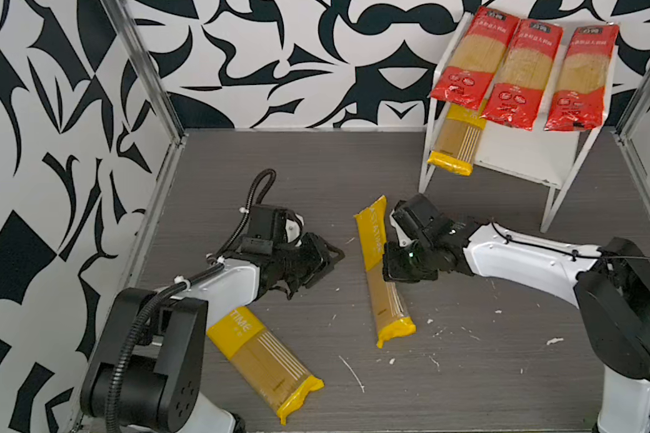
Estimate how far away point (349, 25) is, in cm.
106.1
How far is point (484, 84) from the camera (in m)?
0.827
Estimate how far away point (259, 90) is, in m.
1.200
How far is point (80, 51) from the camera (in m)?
0.908
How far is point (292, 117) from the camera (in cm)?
125.1
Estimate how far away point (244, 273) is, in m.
0.644
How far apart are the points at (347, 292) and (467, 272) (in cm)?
35.7
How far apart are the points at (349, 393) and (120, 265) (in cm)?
58.5
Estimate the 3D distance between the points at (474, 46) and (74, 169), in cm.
78.3
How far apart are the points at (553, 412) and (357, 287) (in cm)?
41.3
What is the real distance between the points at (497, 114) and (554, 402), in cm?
50.6
